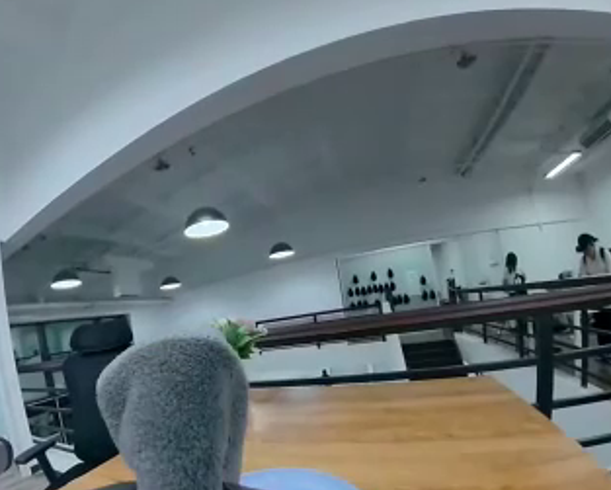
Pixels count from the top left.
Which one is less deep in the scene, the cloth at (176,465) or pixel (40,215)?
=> the cloth at (176,465)
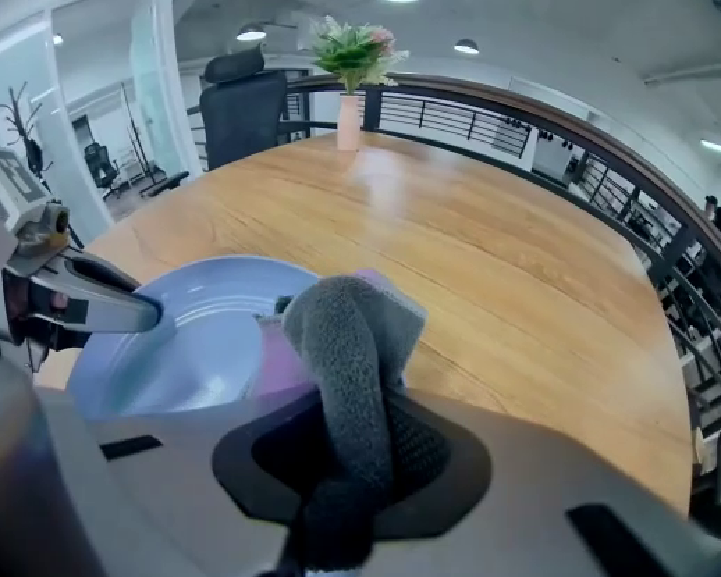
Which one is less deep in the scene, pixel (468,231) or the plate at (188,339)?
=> the plate at (188,339)
